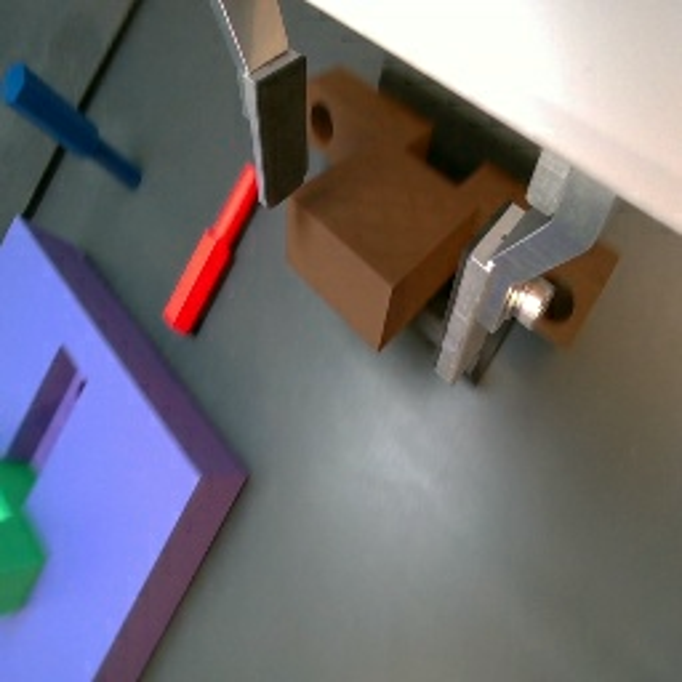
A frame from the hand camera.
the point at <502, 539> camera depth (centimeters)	21.9
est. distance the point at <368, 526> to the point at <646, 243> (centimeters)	18.8
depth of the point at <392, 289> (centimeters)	16.3
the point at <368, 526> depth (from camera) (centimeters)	24.3
